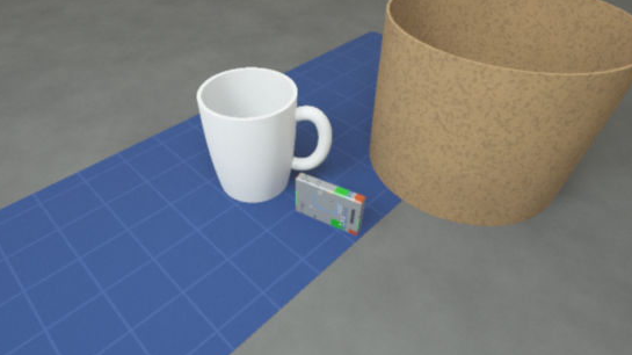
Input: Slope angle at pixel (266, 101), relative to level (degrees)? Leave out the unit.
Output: 88
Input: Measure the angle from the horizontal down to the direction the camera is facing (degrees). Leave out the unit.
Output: 43
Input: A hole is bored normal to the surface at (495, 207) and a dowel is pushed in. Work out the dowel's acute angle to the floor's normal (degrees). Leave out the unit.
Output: 88
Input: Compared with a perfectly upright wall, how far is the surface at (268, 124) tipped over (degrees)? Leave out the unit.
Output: 0
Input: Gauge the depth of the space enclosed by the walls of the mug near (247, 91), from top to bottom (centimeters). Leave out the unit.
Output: 8
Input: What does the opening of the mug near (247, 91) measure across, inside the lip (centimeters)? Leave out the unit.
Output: 7
